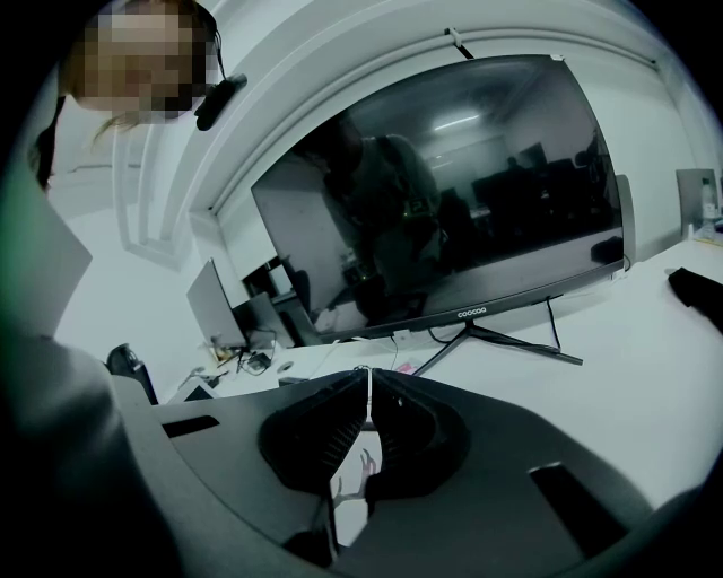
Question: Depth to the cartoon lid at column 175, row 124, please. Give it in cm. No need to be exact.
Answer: I can't find the cartoon lid in this picture.

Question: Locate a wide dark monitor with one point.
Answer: column 452, row 193

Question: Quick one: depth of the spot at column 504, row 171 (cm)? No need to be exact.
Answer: around 15 cm

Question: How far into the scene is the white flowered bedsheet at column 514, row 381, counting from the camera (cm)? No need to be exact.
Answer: No white flowered bedsheet in view, so I can't say.

